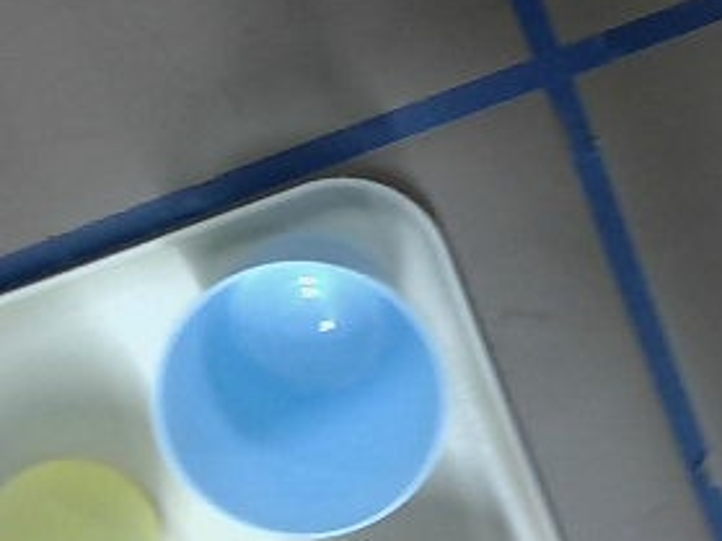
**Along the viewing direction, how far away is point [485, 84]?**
It's 382mm away.

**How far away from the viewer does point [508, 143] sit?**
Roughly 387mm.

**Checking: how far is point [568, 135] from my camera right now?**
Roughly 387mm.

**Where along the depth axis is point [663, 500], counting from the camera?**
Around 420mm.

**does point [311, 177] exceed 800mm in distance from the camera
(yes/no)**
no

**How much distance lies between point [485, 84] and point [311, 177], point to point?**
~63mm

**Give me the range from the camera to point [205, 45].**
That's 377mm.

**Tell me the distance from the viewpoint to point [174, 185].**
That's 386mm.

